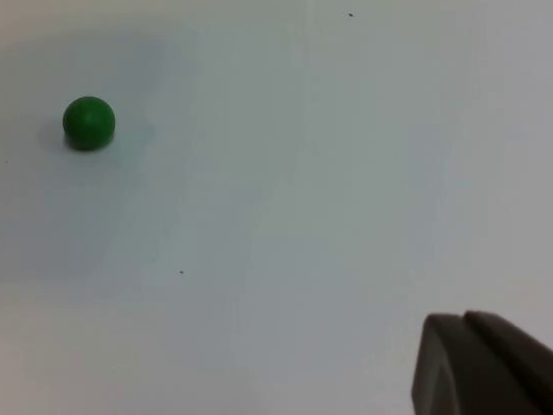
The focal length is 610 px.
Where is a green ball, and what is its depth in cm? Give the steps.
Location: (90, 119)
Endpoints: (88, 97), (88, 149)
Apparent size = 149 − 97 = 52 px
Real size ≈ 4.5 cm
Depth = focal length × real size / apparent size = 610 × 4.5 / 52 = 52.8 cm
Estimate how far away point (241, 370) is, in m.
0.407
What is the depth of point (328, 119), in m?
0.566
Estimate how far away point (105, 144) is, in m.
0.546
